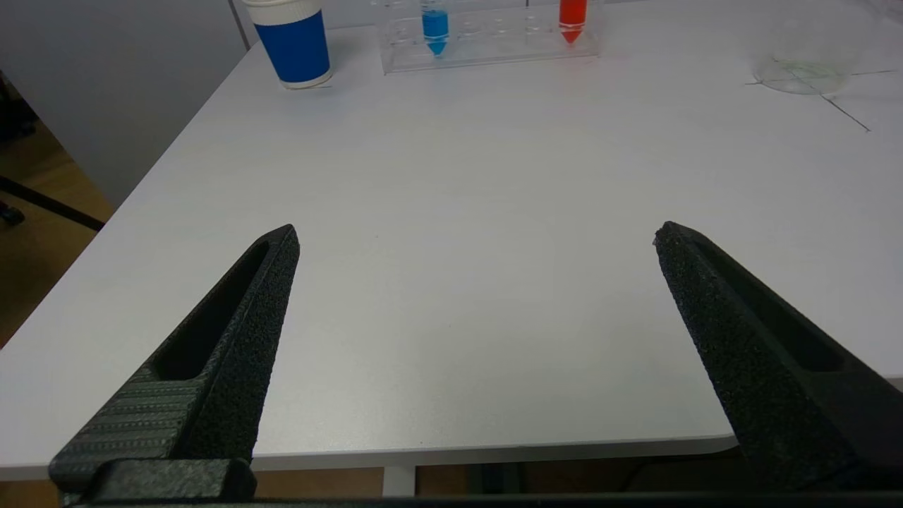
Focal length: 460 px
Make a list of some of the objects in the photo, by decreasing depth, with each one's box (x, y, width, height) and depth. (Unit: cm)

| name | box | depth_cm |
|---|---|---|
| clear plastic tube rack | [372, 0, 230, 73] | 52.5 |
| clear plastic cup | [753, 0, 136, 95] | 46.3 |
| blue paper cup | [243, 0, 89, 89] | 45.8 |

